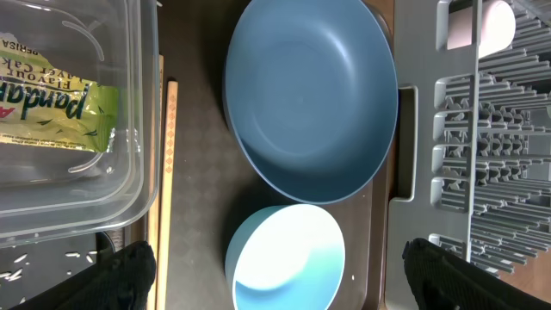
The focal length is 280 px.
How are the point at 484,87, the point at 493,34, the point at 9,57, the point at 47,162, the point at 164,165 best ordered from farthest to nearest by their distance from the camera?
1. the point at 484,87
2. the point at 493,34
3. the point at 164,165
4. the point at 47,162
5. the point at 9,57

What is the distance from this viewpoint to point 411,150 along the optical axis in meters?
0.363

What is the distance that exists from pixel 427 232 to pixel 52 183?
0.383 m

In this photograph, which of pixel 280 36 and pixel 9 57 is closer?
pixel 9 57

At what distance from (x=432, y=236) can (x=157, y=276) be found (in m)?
0.313

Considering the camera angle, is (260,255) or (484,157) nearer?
(260,255)

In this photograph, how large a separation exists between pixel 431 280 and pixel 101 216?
0.201m

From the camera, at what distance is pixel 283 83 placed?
0.284m

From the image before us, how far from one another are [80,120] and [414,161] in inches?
13.90

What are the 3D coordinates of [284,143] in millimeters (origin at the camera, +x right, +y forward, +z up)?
(7, 289, 13)

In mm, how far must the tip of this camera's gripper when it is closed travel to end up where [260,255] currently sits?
190

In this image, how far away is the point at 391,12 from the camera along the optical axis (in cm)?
37.5

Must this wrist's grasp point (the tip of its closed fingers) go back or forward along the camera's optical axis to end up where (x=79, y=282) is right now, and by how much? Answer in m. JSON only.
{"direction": "back", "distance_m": 0.031}

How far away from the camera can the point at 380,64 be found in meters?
0.302

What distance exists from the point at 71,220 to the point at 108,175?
37 millimetres

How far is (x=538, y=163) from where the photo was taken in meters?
0.616

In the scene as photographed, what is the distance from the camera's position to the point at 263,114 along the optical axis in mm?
273

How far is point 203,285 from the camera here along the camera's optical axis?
0.248m

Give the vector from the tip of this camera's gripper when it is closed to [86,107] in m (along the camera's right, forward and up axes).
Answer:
(-0.118, 0.077, 0.064)

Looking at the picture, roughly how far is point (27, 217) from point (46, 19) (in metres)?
0.128

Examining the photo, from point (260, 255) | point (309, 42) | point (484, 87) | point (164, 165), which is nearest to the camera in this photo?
point (164, 165)

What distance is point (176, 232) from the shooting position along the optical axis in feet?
0.765

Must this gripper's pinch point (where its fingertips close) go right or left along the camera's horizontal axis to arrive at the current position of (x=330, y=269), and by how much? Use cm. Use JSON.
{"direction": "right", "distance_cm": 5.4}

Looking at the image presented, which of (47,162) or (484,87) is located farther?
(484,87)

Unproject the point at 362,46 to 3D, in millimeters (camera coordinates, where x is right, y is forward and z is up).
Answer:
(92, 300, 117)

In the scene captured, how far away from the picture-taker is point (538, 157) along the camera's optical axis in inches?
23.69

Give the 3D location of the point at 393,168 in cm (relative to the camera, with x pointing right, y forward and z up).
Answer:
(16.0, 38.5, -1.7)
